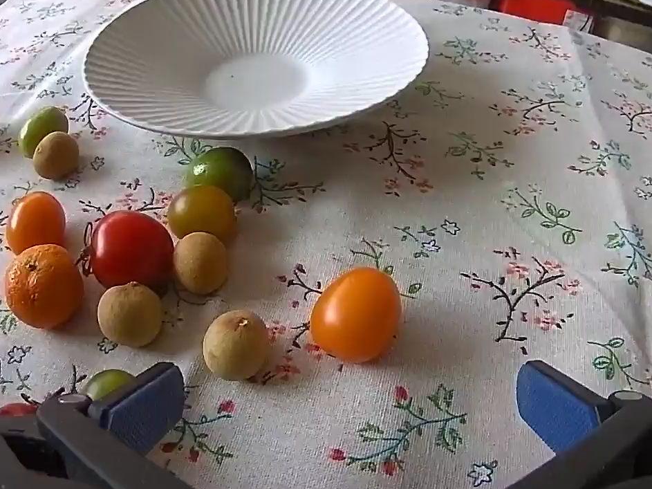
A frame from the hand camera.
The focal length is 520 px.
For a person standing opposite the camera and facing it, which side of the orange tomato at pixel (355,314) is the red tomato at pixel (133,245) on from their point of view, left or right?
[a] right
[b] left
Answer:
[a]
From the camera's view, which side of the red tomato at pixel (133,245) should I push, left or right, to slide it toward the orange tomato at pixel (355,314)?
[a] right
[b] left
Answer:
[b]
